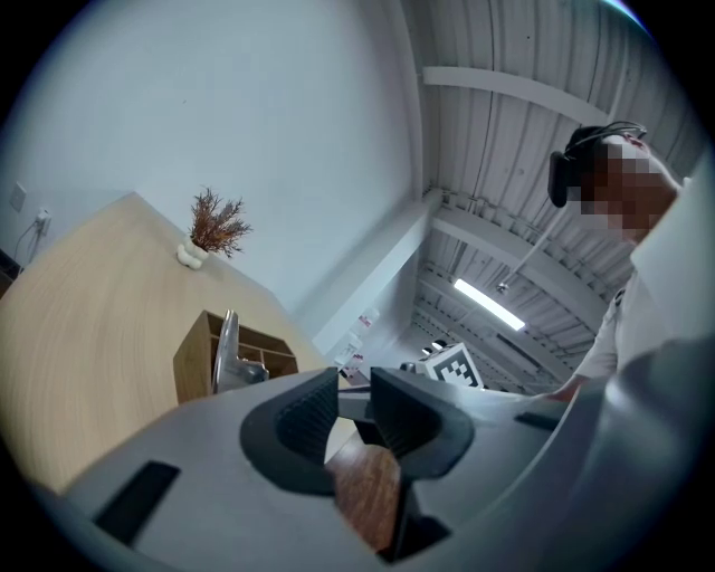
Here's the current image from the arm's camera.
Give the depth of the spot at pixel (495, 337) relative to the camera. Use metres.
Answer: It's roughly 2.8 m from the lens.
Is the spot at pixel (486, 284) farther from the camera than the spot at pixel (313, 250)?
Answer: Yes
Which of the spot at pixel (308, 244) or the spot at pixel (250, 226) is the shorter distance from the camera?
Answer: The spot at pixel (250, 226) is the nearer one.
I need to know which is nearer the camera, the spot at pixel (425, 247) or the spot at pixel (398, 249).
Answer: The spot at pixel (398, 249).
